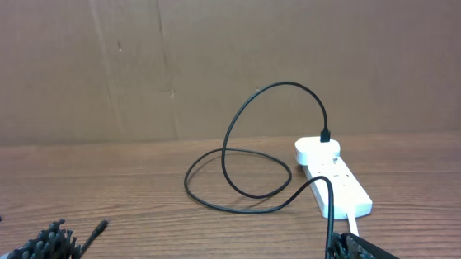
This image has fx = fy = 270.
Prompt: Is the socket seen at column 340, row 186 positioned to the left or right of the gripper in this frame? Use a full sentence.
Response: The side of the gripper that the socket seen at column 340, row 186 is on is the right.

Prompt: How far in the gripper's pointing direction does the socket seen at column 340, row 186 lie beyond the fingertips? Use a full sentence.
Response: The socket seen at column 340, row 186 lies ahead of the gripper tips, along the gripper axis, by 10.2 in.

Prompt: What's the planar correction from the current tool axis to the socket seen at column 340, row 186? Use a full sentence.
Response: The sideways and vertical offset from the gripper's axis to the socket seen at column 340, row 186 is 7.6 in right and 5.6 in down.

